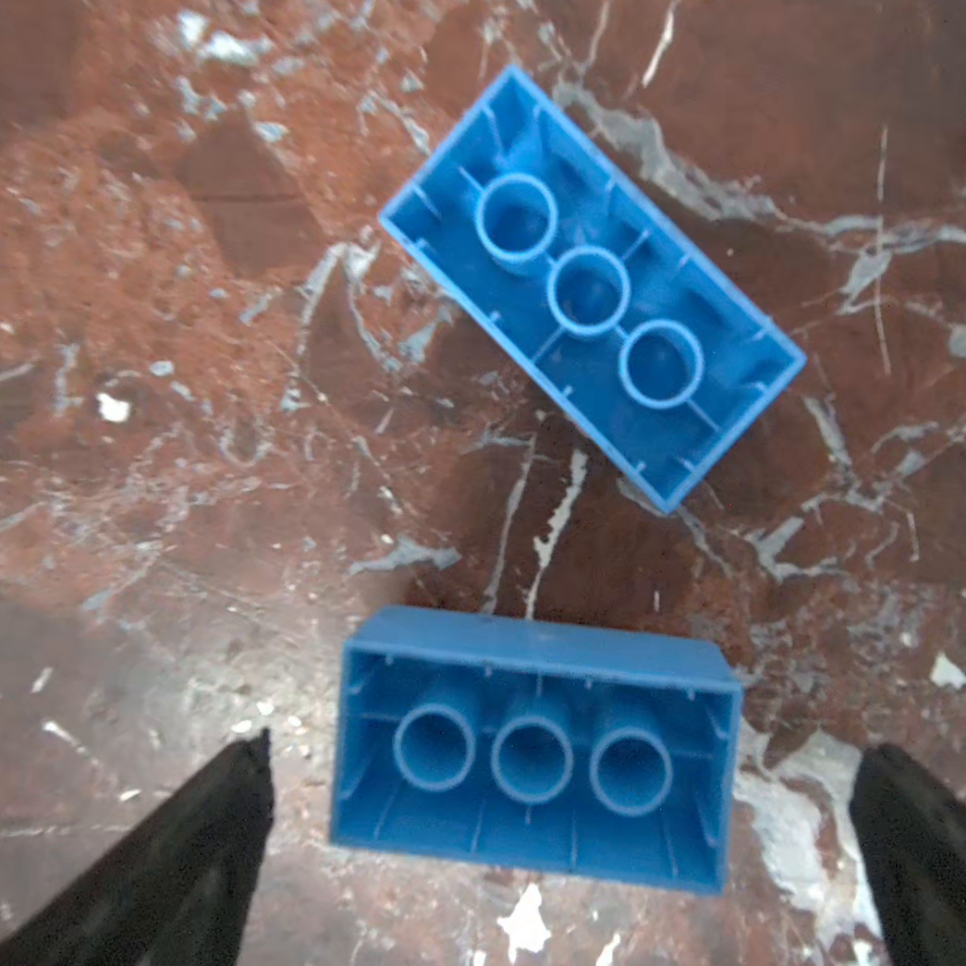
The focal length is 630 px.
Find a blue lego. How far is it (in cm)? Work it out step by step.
Pixel: (573, 270)
Edge pixels: (518, 361), (663, 215)
Span in the image = √((663 - 518)² + (361 - 215)²) = 206 px
Physical span ≈ 3.3 cm
Distance from the camera = focal length × physical span / span in the image = 630 × 3.3 / 206 = 10.1 cm
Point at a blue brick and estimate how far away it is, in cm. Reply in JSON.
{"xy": [531, 744], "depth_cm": 10.8}
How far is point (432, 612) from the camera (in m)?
0.116
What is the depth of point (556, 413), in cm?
12.3
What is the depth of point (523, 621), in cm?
11.5
